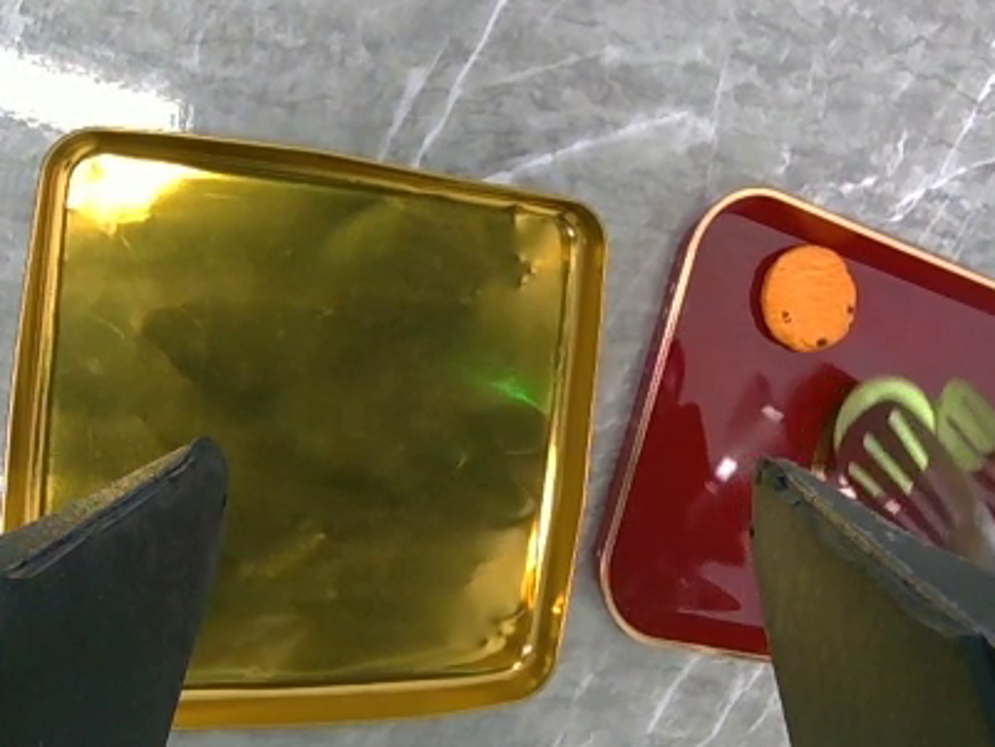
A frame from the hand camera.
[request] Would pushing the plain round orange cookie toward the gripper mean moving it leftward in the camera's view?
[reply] yes
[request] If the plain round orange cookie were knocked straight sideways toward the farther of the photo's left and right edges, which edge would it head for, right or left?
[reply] left
